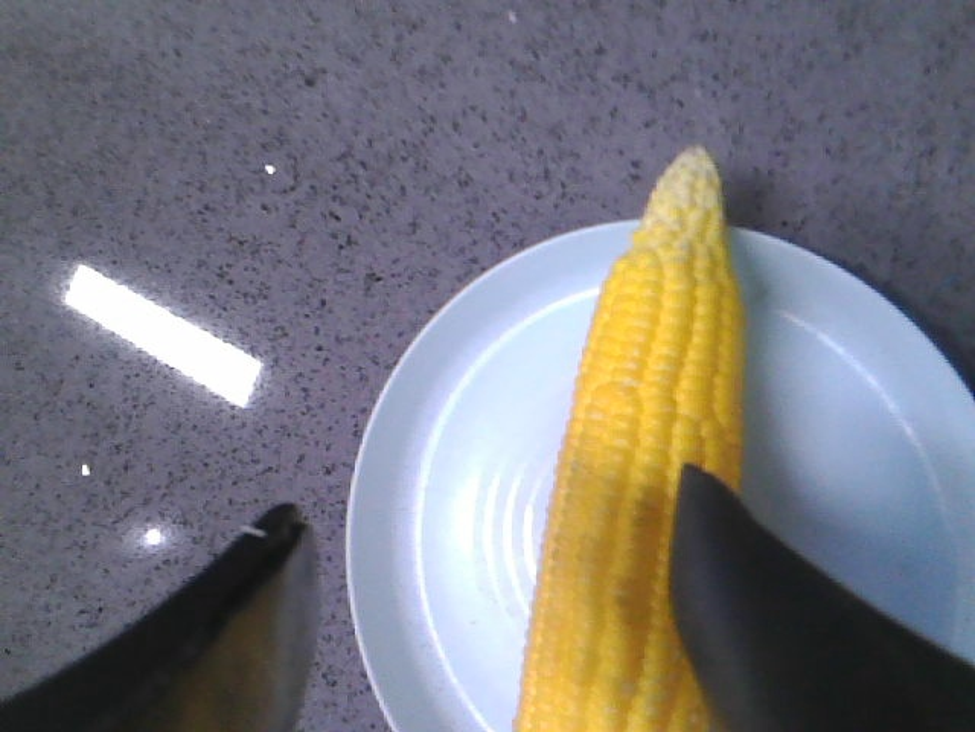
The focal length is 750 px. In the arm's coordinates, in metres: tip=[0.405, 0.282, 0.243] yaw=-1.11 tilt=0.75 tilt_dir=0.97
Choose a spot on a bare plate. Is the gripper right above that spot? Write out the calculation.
Bare plate: at (858, 412)
Going straight down, the gripper lands at: (626, 555)
Gap right in the image ≈ 0.054 m
Gap up in the image ≈ 0.035 m
Image right, in the arm's axes = (cos(yaw), sin(yaw)) = (cos(-1.11), sin(-1.11)) = (0.445, -0.896)
Image up, in the arm's axes = (-sin(yaw), cos(yaw)) = (0.896, 0.445)
Move = gap right × image right + gap up × image up = 0.054 × (0.445, -0.896) + 0.035 × (0.896, 0.445) = (0.055, -0.033) m
Goal = tip + move = (0.405, 0.282) + (0.055, -0.033) = (0.460, 0.249) m
Distance to move = √(0.055² + (-0.033)²) = 0.064 m
Lined up (within 0.02 m)? 0.064 ≥ 0.02, so no
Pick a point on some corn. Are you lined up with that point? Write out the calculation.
Corn: at (658, 382)
Going straight down, the gripper lands at: (626, 555)
Gap right in the image ≈ 0.012 m
Gap up in the image ≈ 0.040 m
Image right, in the arm's axes = (cos(yaw), sin(yaw)) = (cos(-1.11), sin(-1.11)) = (0.445, -0.896)
Image up, in the arm's axes = (-sin(yaw), cos(yaw)) = (0.896, 0.445)
Move = gap right × image right + gap up × image up = 0.012 × (0.445, -0.896) + 0.040 × (0.896, 0.445) = (0.041, 0.007) m
Goal = tip + move = (0.405, 0.282) + (0.041, 0.007) = (0.446, 0.289) m
Distance to move = √(0.041² + 0.007²) = 0.042 m
Lined up (within 0.02 m)? 0.042 ≥ 0.02, so no
